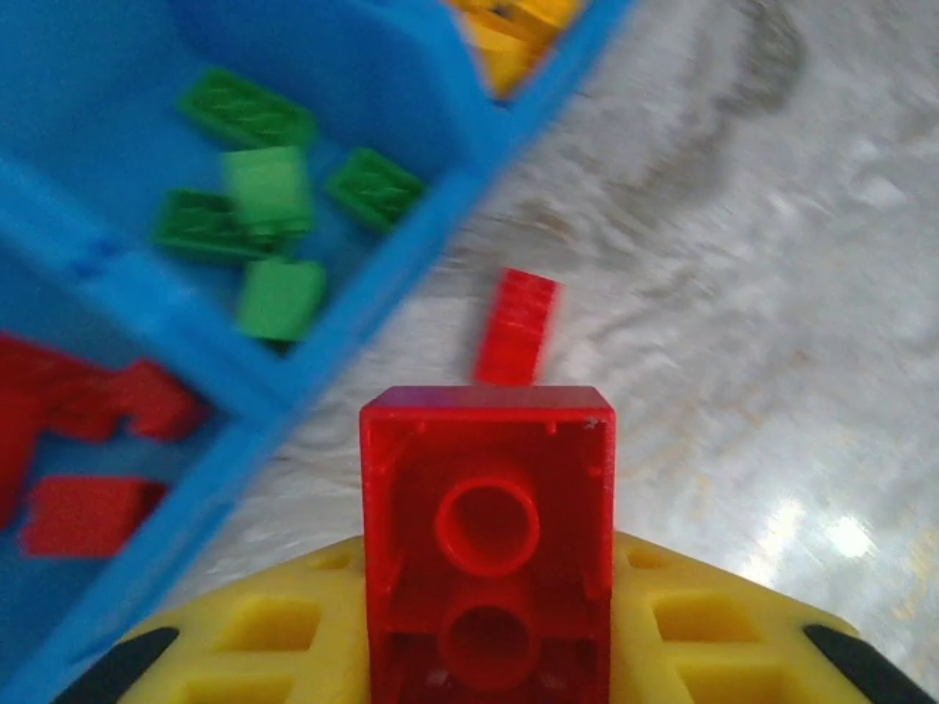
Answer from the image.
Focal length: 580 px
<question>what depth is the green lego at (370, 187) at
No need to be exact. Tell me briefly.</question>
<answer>31 cm from the camera.</answer>
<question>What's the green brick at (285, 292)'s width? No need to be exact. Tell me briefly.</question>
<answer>roughly 4 cm</answer>
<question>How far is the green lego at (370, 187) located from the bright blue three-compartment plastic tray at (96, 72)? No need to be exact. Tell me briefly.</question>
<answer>Approximately 17 cm.</answer>
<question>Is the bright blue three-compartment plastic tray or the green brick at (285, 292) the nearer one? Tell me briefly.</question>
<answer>The nearer one is the green brick.</answer>
